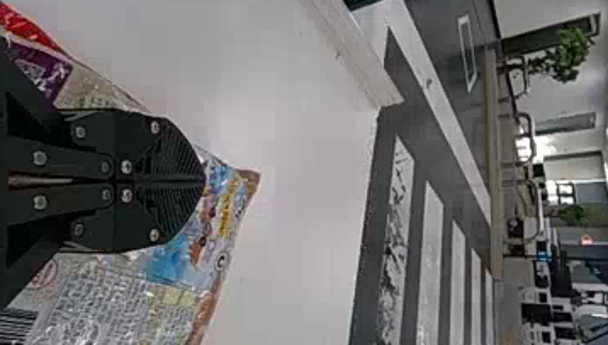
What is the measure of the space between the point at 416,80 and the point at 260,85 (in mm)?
3267

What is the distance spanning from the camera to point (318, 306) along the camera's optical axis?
0.42 m

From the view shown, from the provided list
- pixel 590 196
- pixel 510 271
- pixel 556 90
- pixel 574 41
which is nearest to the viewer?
pixel 510 271

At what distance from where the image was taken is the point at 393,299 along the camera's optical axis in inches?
95.41

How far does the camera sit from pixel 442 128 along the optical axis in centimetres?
398.1

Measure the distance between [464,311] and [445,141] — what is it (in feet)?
6.16

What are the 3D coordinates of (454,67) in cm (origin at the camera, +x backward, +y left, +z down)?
(-482.5, -198.9, -139.3)

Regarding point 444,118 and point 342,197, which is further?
point 444,118

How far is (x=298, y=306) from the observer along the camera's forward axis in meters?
0.39

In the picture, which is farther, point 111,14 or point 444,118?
point 444,118

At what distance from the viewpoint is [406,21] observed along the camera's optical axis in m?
3.33

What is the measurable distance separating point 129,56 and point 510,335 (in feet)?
24.30

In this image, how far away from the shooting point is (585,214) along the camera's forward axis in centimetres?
1204.4

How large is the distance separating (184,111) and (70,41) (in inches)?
3.49

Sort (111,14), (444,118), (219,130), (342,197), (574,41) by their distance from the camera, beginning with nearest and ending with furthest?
(111,14) < (219,130) < (342,197) < (444,118) < (574,41)

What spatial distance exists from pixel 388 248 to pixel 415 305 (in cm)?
64.7

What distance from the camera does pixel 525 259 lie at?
18.805ft

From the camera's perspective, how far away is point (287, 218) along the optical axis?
39.3 cm

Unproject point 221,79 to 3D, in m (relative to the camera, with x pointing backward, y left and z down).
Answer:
(-0.338, 0.074, -0.085)

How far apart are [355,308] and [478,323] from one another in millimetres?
3302

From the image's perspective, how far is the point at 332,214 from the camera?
468 mm

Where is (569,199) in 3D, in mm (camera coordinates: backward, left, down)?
(-12312, -9152, 936)

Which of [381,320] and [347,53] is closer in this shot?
[347,53]
